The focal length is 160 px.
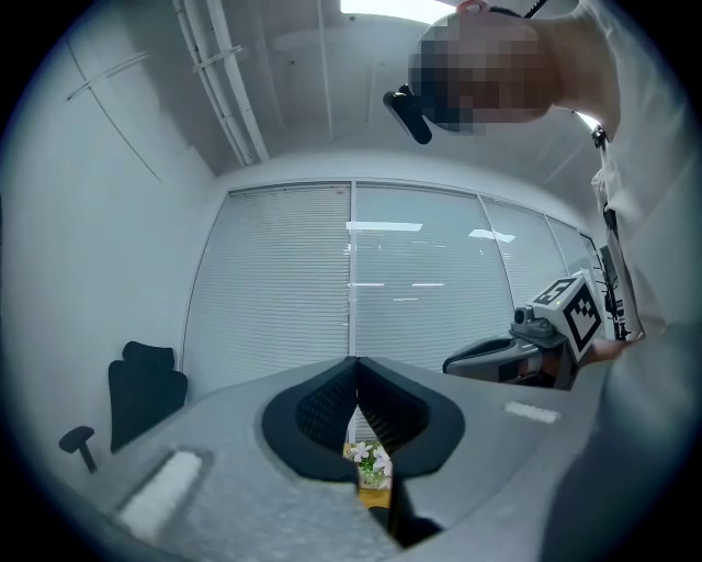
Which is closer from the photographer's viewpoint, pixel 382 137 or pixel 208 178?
pixel 208 178

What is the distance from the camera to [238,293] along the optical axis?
872mm

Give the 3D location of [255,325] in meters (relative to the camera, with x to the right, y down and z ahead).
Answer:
(-0.528, 0.255, 0.819)

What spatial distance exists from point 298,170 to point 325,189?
1.075 feet

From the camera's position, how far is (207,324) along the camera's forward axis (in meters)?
0.804

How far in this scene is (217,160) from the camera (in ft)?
3.787

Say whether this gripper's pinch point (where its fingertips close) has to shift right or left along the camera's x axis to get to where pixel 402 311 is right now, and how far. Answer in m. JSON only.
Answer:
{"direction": "right", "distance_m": 0.263}

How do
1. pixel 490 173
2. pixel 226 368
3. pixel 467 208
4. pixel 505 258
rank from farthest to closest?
1. pixel 490 173
2. pixel 467 208
3. pixel 505 258
4. pixel 226 368

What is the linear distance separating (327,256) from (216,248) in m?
0.810

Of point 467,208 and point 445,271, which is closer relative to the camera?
point 445,271

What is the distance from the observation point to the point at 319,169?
3.880ft

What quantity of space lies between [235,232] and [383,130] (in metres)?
1.778

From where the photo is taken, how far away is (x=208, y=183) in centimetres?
112.3

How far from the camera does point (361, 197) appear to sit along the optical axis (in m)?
1.094

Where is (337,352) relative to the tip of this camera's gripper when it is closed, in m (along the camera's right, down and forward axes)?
(-0.078, 0.317, 0.678)

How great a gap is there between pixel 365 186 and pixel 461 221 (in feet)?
2.463

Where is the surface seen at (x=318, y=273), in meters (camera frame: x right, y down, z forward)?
(-0.183, -0.030, 0.920)

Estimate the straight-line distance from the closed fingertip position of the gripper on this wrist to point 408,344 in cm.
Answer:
79.9

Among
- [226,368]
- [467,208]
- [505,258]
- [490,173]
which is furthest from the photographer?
[490,173]

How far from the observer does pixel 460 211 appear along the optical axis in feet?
3.528

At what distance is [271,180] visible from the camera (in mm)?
1149

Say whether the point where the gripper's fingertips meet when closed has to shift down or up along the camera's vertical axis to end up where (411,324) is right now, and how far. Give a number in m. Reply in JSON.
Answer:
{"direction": "down", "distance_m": 0.187}

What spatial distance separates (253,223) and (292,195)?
0.343 metres

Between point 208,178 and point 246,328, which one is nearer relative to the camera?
point 246,328

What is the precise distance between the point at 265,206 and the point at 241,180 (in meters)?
0.474

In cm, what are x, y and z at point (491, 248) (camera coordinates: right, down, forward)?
(102.4, -22.3, 98.2)

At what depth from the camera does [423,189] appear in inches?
44.69
